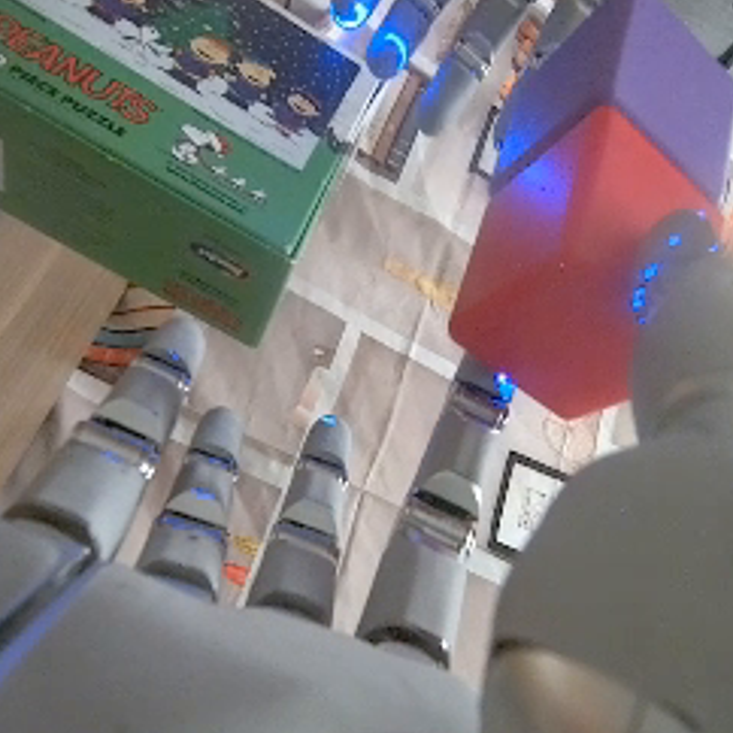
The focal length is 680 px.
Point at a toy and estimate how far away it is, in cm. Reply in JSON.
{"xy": [598, 155], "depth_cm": 13.2}
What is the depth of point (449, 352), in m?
0.698
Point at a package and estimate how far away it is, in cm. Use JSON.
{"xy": [125, 101], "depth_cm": 25.5}
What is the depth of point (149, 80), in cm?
26.6
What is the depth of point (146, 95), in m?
0.262
